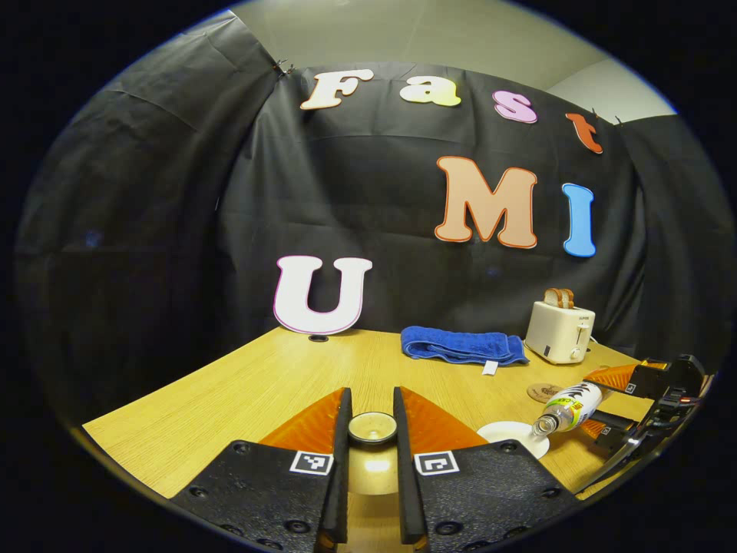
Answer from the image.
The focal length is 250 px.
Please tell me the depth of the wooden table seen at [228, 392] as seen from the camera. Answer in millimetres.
281
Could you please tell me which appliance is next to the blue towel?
A white toaster
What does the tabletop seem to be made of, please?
Light-coloured wood
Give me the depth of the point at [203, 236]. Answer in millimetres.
566
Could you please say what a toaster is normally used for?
It is normally used for browning slices of bread with heat.
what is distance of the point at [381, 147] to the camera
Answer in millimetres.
735
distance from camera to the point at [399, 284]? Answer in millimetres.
749
